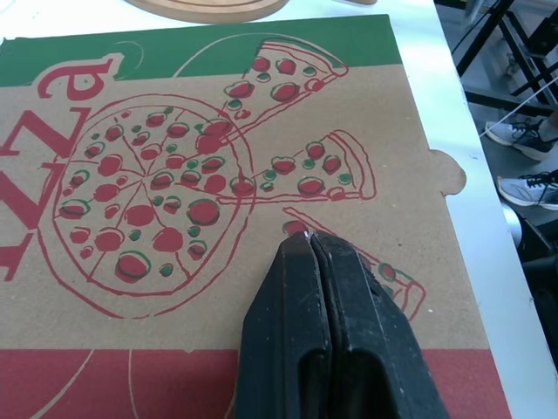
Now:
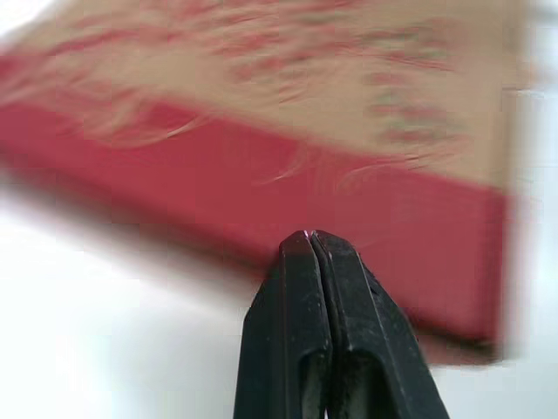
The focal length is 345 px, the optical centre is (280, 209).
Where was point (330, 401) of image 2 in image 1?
on the gripper
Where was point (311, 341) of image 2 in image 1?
on the gripper
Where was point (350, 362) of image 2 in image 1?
on the gripper
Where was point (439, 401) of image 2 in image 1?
on the gripper
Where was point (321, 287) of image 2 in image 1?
on the gripper
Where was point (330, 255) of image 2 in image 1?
on the gripper
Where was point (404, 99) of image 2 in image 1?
hidden
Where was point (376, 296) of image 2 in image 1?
on the gripper
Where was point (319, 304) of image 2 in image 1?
on the gripper
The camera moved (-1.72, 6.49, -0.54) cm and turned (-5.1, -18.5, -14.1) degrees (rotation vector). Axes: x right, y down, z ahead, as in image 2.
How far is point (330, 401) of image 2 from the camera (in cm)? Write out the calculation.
Same point in image 1: it moves with the camera, so can't triangulate
Depth: about 6.1 cm
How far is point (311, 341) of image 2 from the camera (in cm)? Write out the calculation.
Same point in image 1: it moves with the camera, so can't triangulate
Depth: about 5.6 cm
